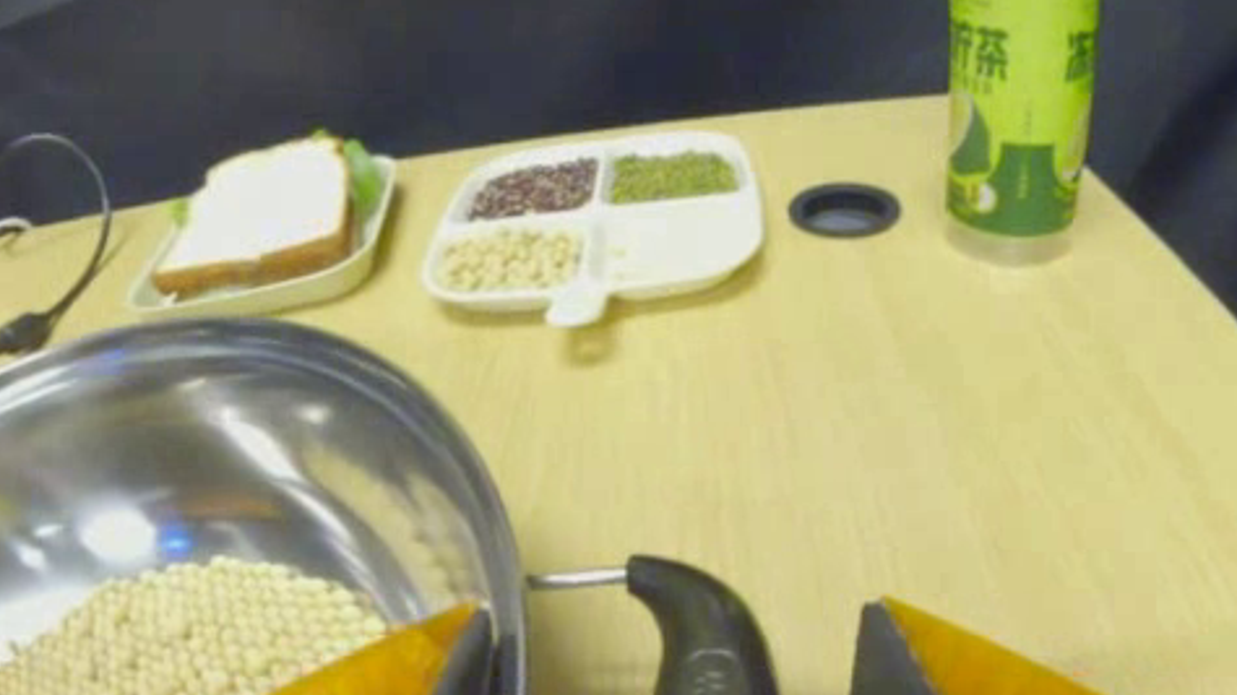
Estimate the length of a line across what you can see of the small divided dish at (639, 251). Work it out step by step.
Actual size ~ 16.6 cm
Opposite edges: (426, 255), (761, 207)
Apparent size = sqrt((761 - 426)**2 + (255 - 207)**2) = 338 px
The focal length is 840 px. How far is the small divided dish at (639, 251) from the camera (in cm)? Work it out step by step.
Distance = focal length * actual size / apparent size = 840 * 16.6 / 338 = 41.3 cm
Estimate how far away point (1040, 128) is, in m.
0.301
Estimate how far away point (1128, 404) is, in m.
0.259
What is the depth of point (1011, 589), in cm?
20.7
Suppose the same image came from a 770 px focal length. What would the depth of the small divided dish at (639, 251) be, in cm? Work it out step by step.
Distance = focal length * actual size / apparent size = 770 * 16.6 / 338 = 37.8 cm
